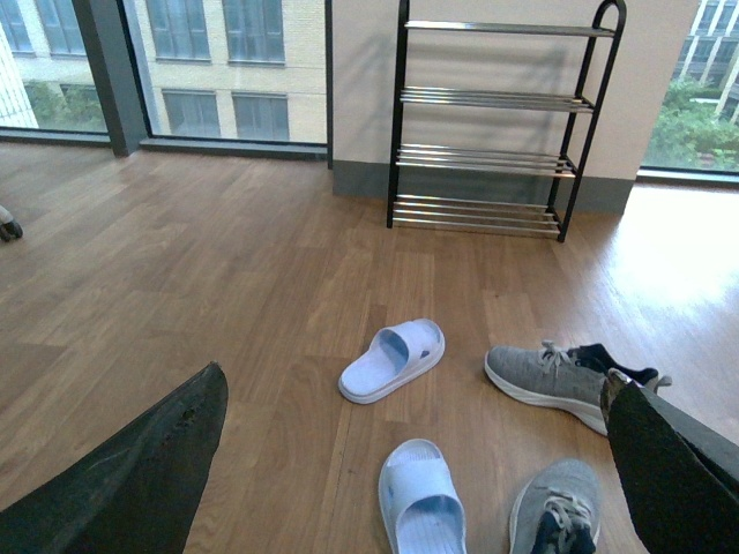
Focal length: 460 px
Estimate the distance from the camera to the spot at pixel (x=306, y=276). 107.1 centimetres
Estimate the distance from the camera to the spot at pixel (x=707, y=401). 75.3 centimetres
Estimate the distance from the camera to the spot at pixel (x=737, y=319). 94.7 centimetres
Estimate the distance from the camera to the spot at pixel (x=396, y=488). 56.8 centimetres
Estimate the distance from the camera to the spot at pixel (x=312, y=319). 92.5 centimetres
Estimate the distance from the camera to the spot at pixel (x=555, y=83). 126.5 centimetres
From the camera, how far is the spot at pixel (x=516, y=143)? 139.5 centimetres
